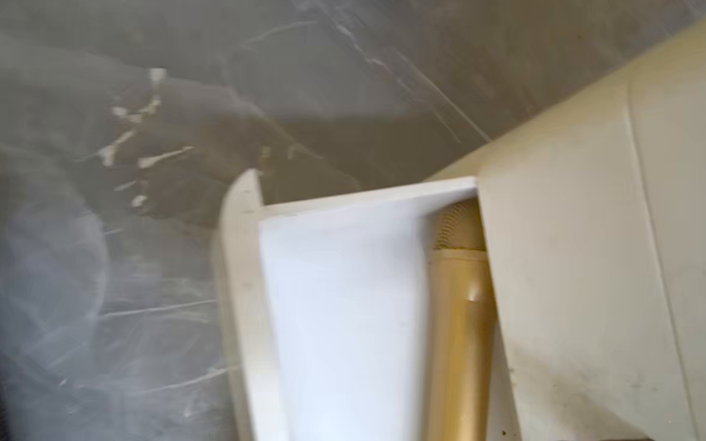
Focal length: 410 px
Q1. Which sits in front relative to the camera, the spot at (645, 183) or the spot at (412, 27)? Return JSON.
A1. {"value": "spot at (645, 183)"}

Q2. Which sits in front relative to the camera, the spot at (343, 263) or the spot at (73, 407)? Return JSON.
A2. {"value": "spot at (73, 407)"}

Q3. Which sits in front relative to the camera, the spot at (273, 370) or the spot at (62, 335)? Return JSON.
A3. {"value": "spot at (273, 370)"}

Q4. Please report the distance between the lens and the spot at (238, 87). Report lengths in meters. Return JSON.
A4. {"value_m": 0.251}

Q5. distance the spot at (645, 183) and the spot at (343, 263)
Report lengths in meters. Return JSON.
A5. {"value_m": 0.158}

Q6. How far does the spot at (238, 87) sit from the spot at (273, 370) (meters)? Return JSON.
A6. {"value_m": 0.168}

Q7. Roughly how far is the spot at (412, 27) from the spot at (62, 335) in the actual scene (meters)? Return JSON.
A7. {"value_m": 0.291}

